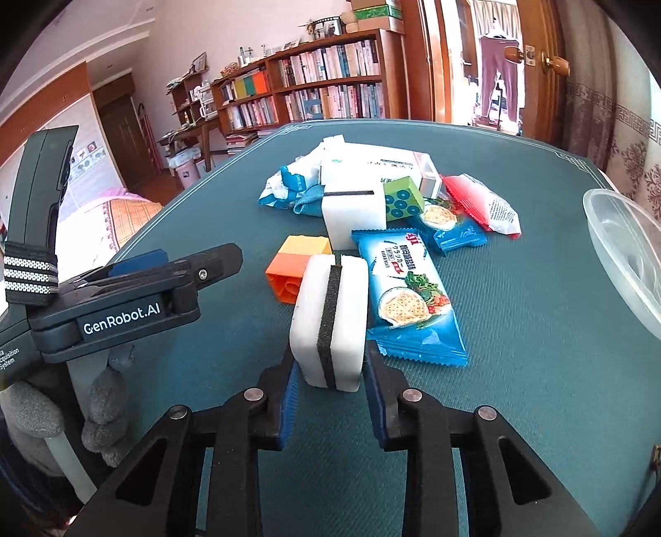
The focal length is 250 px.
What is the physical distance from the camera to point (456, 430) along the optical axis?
6.3 centimetres

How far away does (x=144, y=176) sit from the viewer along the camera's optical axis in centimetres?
356.0

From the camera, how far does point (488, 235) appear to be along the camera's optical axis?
0.622ft

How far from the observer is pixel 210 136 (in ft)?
6.669

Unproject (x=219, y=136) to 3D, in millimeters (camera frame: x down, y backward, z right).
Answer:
(-1362, -1962, -1067)

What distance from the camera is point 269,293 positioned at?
0.189 meters

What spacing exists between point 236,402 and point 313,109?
1.670m

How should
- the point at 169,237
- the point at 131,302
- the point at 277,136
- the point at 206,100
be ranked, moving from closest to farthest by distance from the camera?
the point at 131,302
the point at 169,237
the point at 277,136
the point at 206,100

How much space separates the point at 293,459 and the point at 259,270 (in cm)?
14.9

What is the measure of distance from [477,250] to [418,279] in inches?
3.04

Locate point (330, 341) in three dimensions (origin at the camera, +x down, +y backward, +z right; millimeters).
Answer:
(22, -89, 0)

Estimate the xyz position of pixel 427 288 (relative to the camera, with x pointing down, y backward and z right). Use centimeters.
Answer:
(0.5, -14.1, 5.6)

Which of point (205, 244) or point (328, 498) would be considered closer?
point (328, 498)

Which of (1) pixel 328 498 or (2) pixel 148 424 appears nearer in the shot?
(1) pixel 328 498

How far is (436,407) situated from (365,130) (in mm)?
497

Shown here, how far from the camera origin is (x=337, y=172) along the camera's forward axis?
0.639ft

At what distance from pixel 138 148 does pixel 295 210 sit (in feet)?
17.413

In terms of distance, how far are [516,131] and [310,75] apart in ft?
8.282

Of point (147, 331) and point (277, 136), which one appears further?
point (277, 136)

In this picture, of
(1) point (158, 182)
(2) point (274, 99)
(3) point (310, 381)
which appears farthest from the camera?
(1) point (158, 182)

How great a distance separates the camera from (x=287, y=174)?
0.219 metres

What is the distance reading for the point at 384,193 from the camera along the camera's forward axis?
175mm

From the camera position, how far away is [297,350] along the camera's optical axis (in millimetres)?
94
